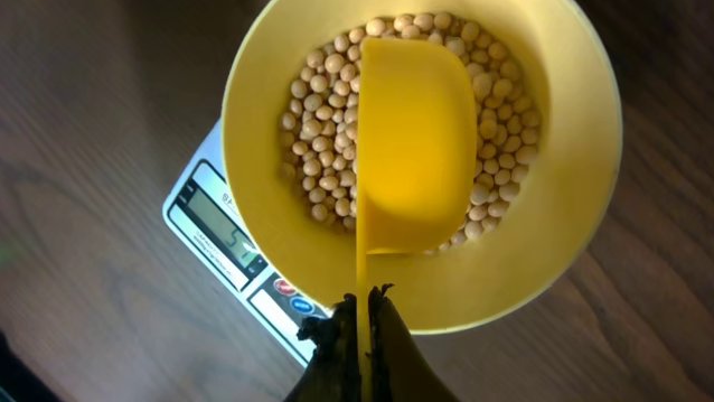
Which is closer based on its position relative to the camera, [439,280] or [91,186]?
[439,280]

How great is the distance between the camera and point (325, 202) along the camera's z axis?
0.149m

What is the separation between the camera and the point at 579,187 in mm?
108

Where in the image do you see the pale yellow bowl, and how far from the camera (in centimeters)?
(257, 212), 13.2 centimeters

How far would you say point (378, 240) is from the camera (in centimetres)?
9.2

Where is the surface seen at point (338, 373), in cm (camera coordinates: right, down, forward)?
(-0.3, 3.0, 6.4)

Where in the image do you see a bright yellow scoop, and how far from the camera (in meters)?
(415,138), 0.089 meters

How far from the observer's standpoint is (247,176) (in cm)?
13.1

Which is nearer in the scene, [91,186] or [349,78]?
[349,78]

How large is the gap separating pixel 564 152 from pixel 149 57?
227 mm

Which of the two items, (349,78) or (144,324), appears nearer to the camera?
(349,78)

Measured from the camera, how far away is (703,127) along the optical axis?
156mm

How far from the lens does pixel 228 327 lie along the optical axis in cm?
25.4

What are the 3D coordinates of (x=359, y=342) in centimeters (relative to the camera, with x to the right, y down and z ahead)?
(0.1, 2.9, 7.5)

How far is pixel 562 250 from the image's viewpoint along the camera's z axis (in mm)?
107

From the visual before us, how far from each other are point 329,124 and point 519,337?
15.8 centimetres

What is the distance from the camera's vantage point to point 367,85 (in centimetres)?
8.7

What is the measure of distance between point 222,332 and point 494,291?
206 millimetres

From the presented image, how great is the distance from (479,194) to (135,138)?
215mm

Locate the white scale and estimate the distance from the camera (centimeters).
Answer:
[213,224], 21.3 centimeters
